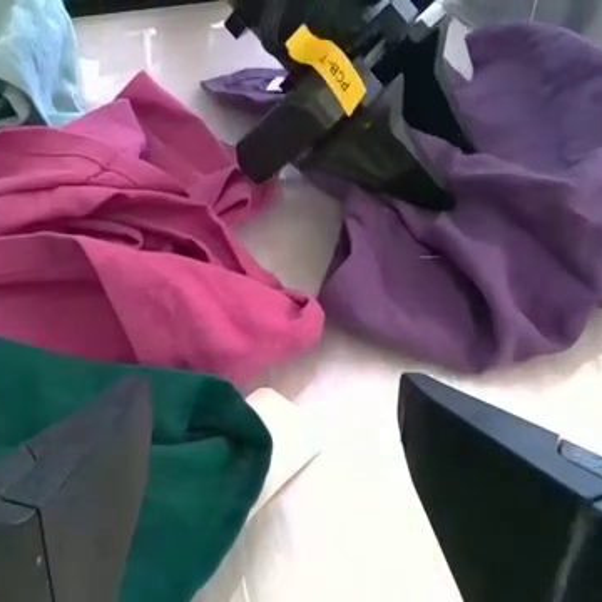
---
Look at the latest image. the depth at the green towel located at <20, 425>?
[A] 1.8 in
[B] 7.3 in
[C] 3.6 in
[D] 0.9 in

B

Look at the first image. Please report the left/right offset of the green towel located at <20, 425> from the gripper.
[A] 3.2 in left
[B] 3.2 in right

A

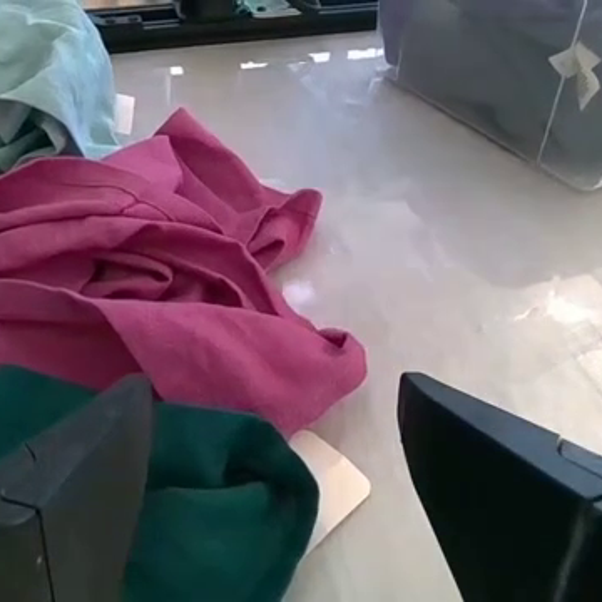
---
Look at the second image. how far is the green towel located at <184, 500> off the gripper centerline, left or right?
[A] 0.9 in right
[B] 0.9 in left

B

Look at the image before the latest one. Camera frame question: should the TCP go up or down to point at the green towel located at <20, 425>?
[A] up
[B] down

B

